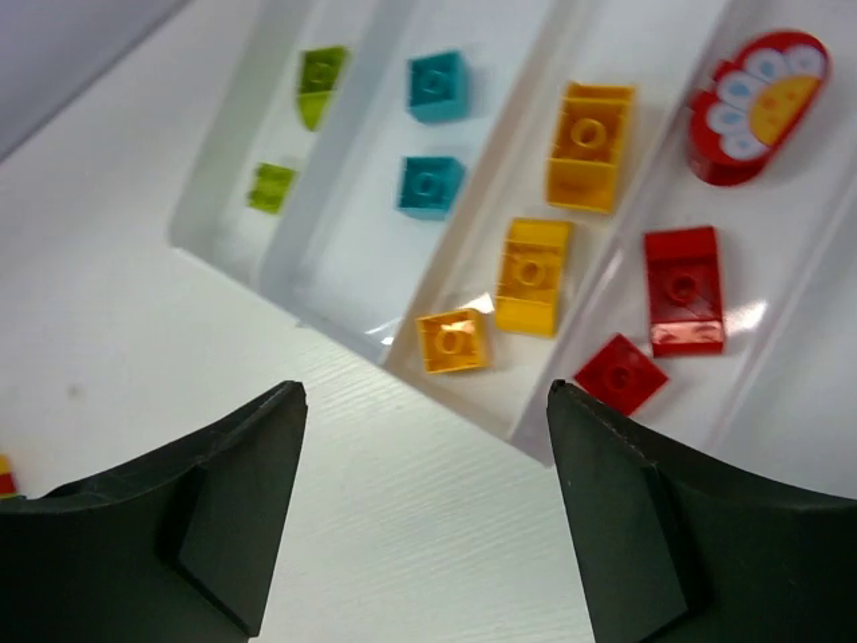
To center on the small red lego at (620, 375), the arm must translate right.
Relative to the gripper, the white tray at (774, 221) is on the right.
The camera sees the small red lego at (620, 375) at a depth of 254 millimetres.
